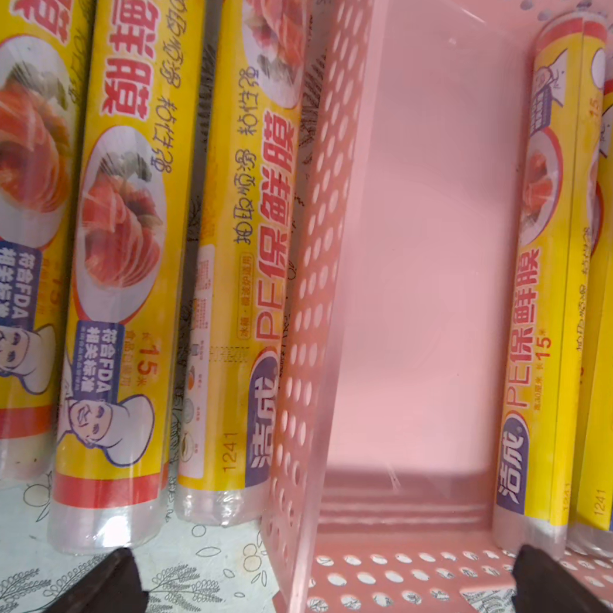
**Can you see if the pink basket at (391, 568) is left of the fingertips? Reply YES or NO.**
NO

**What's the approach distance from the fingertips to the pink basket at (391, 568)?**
About 0.058 meters.

